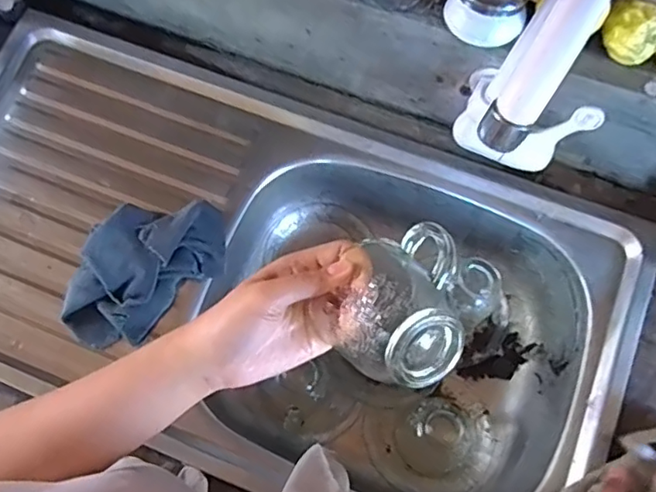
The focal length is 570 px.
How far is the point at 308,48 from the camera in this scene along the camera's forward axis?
63.2cm

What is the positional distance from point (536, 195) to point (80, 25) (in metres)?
0.561

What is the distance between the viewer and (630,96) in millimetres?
555

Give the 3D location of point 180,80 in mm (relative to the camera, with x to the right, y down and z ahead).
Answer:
(-176, -194, 674)

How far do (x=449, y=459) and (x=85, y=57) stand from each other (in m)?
0.627

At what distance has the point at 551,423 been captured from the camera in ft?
1.932

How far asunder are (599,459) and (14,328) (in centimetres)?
58.5

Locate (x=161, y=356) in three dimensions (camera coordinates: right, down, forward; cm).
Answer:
(-10.7, 7.0, 35.0)

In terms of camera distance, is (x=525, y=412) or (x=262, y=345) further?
(x=525, y=412)

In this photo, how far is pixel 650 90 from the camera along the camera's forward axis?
0.551 meters

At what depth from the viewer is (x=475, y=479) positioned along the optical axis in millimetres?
615

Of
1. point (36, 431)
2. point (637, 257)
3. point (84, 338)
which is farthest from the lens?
point (637, 257)

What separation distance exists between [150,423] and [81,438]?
4.4 cm

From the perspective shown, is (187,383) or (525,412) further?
(525,412)

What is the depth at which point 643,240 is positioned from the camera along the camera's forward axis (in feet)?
2.043

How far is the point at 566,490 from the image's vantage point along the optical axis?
0.519m

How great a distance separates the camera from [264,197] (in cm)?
65.1

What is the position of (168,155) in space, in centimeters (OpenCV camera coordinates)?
(-18.5, -10.4, 64.7)

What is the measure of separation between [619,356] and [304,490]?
1.096 feet

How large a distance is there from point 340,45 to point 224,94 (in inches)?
5.87

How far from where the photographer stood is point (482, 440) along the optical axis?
0.638 m

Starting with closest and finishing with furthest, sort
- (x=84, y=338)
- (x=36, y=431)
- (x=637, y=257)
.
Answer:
(x=36, y=431), (x=84, y=338), (x=637, y=257)

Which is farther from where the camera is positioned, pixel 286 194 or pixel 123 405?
pixel 286 194
